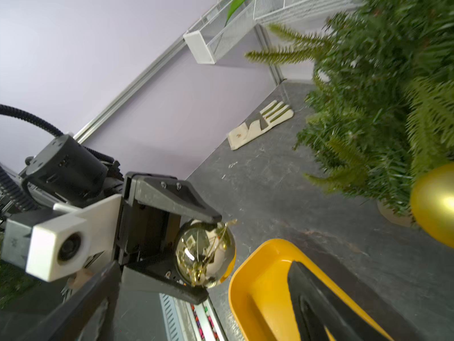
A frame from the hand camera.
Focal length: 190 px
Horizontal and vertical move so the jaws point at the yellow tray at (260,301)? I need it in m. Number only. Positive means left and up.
-0.117, -0.318
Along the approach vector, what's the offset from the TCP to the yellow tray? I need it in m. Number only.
0.173
